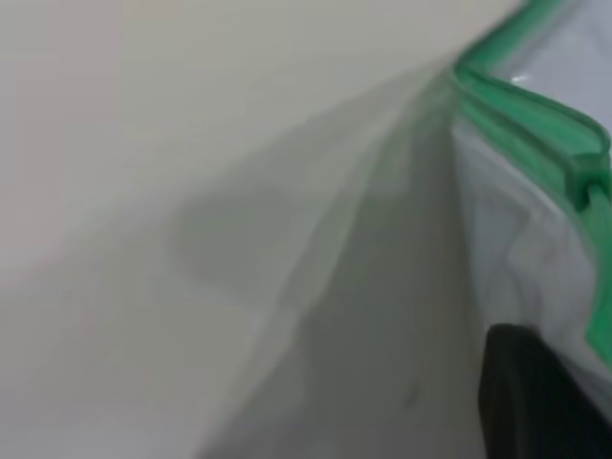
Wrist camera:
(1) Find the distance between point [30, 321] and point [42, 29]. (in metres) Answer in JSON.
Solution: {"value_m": 0.088}
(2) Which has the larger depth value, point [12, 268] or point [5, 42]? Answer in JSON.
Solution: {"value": "point [5, 42]"}
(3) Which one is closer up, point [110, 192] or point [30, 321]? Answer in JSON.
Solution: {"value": "point [30, 321]"}
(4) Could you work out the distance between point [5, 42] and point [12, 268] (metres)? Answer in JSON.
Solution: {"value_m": 0.067}
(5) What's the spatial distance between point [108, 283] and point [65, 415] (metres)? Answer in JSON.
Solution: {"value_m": 0.034}
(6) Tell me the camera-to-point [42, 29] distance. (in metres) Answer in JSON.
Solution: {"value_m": 0.173}
